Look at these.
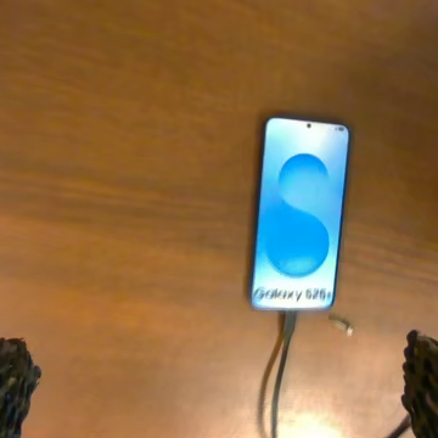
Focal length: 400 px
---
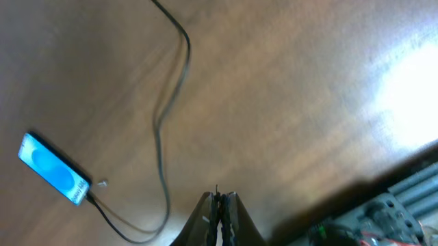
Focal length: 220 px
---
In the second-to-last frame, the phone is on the right.
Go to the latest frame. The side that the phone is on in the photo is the left.
